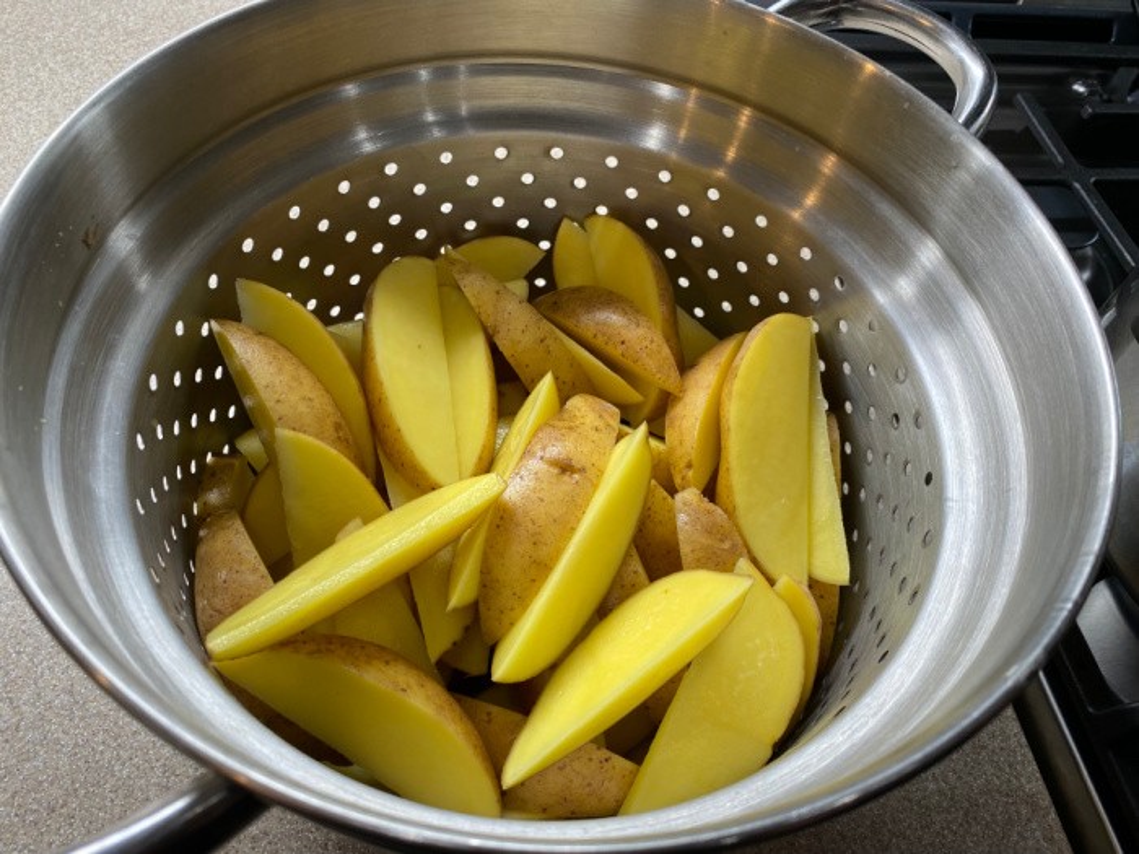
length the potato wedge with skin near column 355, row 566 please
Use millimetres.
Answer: It's 88 millimetres long.
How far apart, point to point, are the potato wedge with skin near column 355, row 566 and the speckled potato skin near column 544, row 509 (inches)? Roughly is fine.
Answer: Best guess: 2 inches.
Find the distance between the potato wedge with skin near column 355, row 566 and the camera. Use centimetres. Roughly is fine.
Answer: Depth: 40 centimetres.
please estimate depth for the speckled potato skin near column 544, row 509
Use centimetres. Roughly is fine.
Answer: I'd say 42 centimetres.
